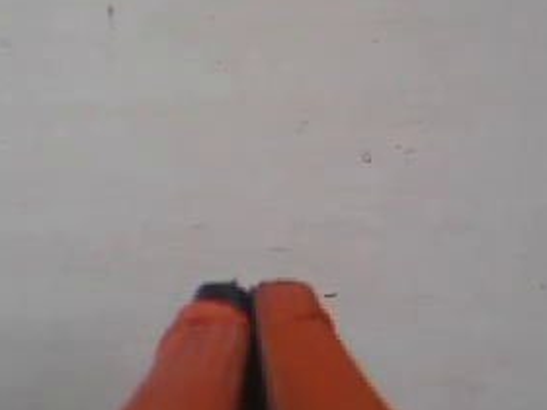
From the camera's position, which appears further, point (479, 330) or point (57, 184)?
point (57, 184)

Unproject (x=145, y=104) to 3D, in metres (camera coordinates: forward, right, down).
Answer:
(0.444, -0.060, -0.047)

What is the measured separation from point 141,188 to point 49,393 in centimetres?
10.2

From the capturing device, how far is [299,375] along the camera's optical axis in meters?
0.094

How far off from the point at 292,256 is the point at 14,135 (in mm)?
148

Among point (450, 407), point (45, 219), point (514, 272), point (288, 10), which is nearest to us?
point (450, 407)

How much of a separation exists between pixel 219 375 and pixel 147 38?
0.409 meters

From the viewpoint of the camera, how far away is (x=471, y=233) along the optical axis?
374 millimetres

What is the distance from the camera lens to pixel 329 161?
16.07 inches

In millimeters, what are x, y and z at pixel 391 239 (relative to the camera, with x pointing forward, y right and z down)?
(373, 45, 13)

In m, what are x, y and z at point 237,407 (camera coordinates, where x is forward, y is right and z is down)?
(0.091, -0.003, 0.018)

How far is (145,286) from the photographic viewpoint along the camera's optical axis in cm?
36.3

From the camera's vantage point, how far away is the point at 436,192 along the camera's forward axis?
0.391 meters

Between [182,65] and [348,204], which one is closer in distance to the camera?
[348,204]

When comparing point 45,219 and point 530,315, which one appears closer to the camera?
point 530,315

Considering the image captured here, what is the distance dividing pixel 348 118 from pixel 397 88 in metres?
0.031

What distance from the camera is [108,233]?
0.384m

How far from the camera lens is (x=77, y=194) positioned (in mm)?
401

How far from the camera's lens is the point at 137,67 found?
1.533 ft

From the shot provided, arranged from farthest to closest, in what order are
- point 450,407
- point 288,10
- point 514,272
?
point 288,10 → point 514,272 → point 450,407

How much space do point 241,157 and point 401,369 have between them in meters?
0.126

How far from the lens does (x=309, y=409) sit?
0.290 ft
